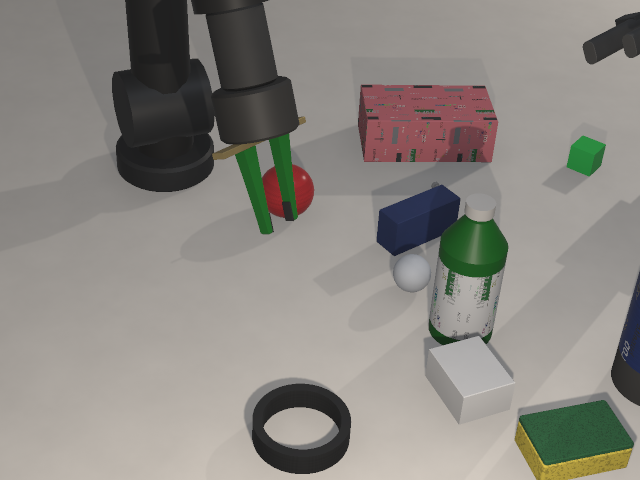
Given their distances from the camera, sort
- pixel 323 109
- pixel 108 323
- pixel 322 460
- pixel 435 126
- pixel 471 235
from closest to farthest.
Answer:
1. pixel 322 460
2. pixel 471 235
3. pixel 108 323
4. pixel 435 126
5. pixel 323 109

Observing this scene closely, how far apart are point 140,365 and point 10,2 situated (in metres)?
0.87

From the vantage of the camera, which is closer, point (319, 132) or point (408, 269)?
point (408, 269)

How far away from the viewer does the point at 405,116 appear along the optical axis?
1.42m

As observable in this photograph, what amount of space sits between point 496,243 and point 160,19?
0.47m

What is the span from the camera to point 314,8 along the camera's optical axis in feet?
5.88

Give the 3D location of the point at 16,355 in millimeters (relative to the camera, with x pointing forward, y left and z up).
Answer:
(1129, 312, -119)

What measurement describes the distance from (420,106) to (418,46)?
29.7 centimetres

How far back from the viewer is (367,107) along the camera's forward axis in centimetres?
142.9

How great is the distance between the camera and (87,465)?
3.342ft

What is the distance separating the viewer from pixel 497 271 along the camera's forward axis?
1108 millimetres

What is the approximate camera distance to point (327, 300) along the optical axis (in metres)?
1.22

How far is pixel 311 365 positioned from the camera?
1136 mm

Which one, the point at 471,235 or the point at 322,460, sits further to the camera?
the point at 471,235

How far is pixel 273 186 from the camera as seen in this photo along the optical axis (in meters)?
1.30

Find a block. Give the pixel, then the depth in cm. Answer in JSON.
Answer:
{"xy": [586, 155], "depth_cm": 142.5}

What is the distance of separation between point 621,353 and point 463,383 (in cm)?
17.2

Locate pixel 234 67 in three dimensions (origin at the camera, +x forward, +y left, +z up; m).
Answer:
(0.979, 0.076, 0.154)
